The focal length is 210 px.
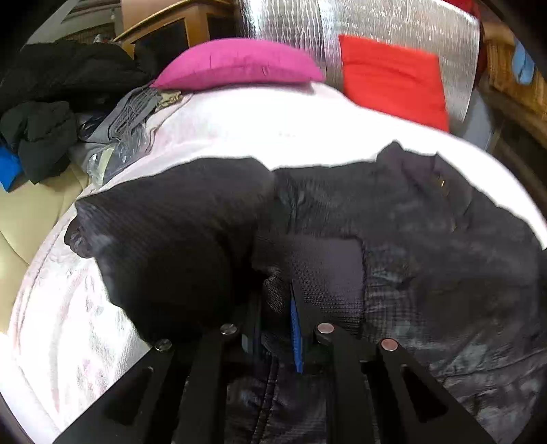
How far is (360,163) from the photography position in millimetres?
253

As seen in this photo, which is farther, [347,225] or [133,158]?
[133,158]

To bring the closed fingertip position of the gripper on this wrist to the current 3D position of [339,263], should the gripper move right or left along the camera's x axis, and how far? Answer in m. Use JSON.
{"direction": "right", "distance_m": 0.053}

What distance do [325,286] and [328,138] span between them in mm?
315

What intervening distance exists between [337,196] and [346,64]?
0.63 meters

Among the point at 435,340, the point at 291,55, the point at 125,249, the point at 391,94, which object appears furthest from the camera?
the point at 391,94

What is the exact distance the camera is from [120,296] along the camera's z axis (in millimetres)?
75

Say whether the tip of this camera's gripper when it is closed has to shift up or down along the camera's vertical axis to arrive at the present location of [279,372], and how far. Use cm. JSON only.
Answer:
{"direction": "down", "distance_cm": 5.6}

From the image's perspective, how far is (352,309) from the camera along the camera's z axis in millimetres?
135

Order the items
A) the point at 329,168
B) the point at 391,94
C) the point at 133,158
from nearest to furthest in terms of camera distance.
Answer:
the point at 329,168 → the point at 133,158 → the point at 391,94

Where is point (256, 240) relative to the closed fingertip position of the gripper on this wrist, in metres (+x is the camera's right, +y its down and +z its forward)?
(-0.011, -0.030, 0.016)

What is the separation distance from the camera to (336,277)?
5.82 inches

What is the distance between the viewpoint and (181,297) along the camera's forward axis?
94 mm

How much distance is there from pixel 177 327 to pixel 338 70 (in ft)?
2.88

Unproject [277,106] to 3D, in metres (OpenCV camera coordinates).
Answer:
(0.011, -0.267, 0.378)

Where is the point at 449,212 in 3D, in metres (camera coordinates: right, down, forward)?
(0.207, -0.025, 0.180)

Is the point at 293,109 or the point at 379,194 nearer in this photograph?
the point at 379,194

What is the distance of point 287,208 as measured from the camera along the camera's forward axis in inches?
8.25

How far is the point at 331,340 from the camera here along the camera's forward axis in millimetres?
70

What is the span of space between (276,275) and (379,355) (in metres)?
0.08

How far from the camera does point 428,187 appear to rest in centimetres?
20.5

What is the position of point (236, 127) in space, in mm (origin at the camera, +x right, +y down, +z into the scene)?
(-76, -228, 403)

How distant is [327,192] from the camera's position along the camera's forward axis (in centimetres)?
22.0

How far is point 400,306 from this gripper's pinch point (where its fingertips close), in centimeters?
10.1

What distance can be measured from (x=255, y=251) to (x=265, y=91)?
40.5 centimetres

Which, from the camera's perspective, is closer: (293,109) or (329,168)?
(329,168)

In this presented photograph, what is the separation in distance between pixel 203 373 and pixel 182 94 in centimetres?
57.5
